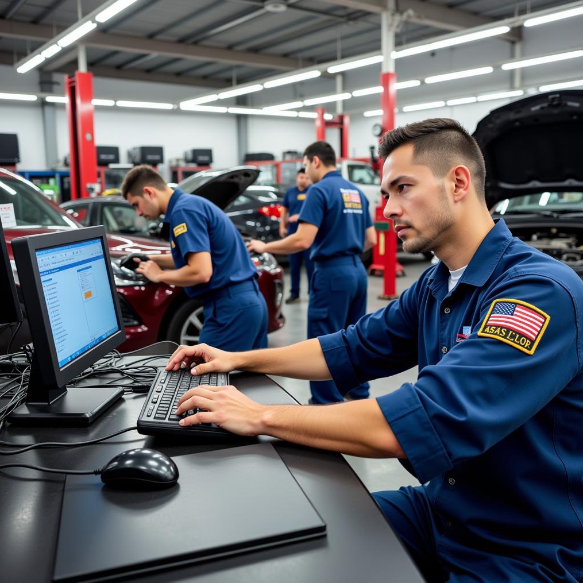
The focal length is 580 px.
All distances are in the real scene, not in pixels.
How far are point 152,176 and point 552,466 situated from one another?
2387 mm

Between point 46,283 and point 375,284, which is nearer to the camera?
point 46,283

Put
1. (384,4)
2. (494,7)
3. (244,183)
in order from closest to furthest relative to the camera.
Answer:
(244,183), (384,4), (494,7)

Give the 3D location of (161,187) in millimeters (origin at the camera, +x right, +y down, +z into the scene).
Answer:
(-660, -526, 2949)

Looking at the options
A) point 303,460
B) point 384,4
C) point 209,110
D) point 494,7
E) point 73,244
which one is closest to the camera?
point 303,460

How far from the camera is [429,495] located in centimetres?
129

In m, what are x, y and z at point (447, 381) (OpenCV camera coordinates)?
(0.28, 0.16, 1.03)

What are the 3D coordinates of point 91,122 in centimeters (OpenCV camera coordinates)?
(-321, -272, 937)

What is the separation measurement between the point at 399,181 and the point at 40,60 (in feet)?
32.8

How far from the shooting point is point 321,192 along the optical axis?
3.56 meters

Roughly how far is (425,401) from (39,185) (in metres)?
13.2

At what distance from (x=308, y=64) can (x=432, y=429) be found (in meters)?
16.1

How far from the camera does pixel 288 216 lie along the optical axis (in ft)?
23.1

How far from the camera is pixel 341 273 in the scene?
3552mm

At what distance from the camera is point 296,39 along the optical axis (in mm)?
13538

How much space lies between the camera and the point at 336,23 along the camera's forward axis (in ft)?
40.4

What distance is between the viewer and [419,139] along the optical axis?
134 centimetres

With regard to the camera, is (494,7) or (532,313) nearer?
(532,313)

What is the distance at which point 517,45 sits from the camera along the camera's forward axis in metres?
13.4

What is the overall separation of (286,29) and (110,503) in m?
13.1

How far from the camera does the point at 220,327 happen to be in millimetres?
2911

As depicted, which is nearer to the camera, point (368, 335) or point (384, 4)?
point (368, 335)

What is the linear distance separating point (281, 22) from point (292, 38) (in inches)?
50.9
